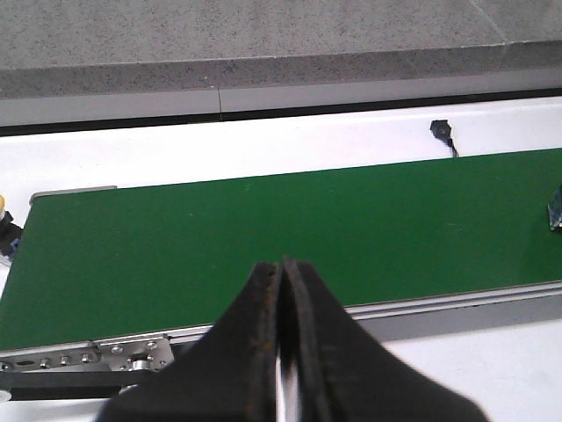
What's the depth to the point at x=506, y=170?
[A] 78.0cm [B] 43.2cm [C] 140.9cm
B
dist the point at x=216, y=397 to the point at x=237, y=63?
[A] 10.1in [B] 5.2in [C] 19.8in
C
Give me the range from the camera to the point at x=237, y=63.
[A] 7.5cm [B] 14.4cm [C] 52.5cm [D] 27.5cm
C
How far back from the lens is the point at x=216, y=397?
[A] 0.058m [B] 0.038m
A
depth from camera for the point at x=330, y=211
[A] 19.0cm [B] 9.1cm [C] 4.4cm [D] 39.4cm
D
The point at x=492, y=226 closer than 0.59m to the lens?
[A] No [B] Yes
B
